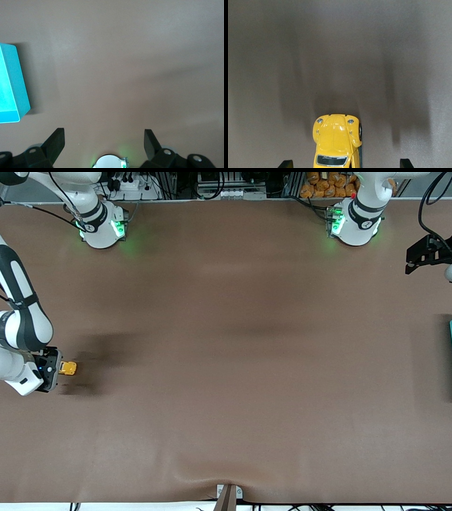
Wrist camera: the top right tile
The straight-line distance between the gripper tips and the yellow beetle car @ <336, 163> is 1.6 centimetres.
